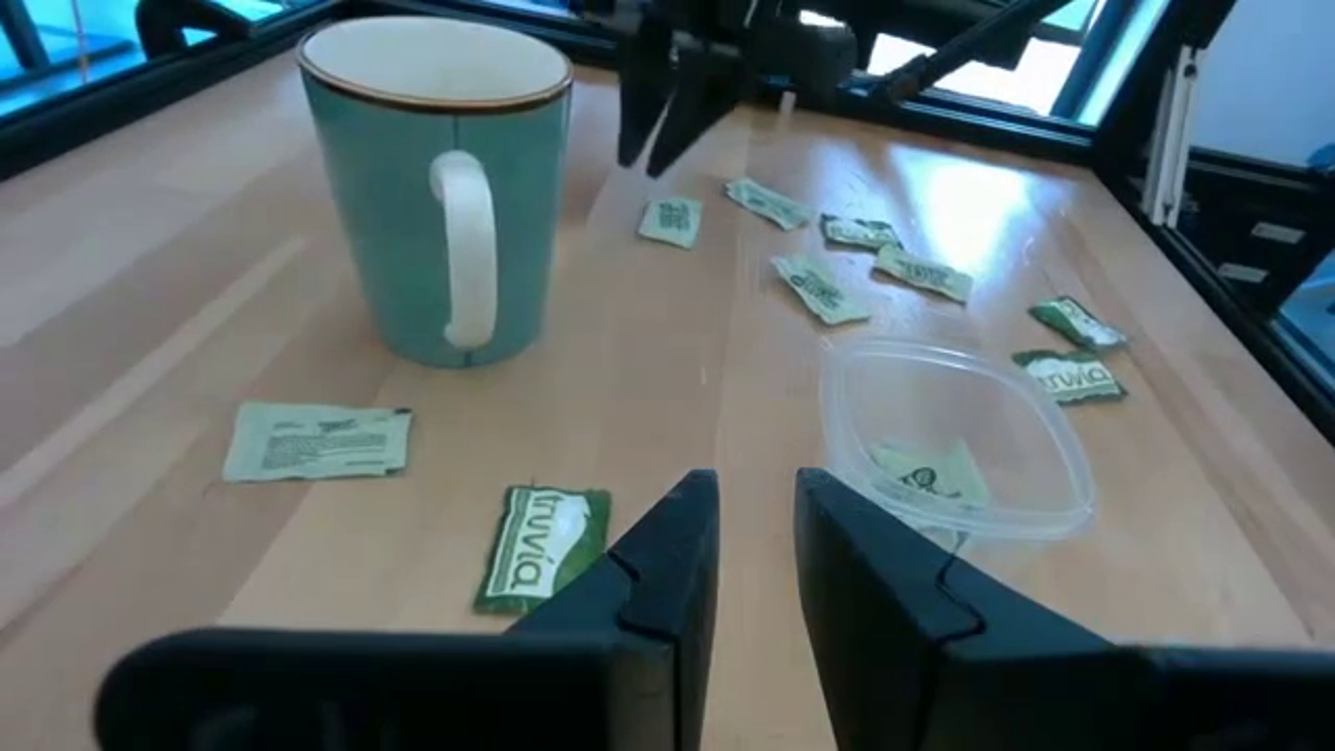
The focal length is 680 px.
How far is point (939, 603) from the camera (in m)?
0.063
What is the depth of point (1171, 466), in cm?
32.0
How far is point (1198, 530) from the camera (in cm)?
28.9
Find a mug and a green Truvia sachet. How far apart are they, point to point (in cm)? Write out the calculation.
Mug: at (439, 92), depth: about 22.0 cm
Green Truvia sachet: at (553, 520), depth: about 24.0 cm
Gap in the image plane: about 14.8 cm
Depth gap = 24.0 - 22.0 = 2.0 cm
Total distance = sqrt(gap in the image plane^2 + depth gap^2) = sqrt(14.8^2 + 2.0^2) = 14.9 cm
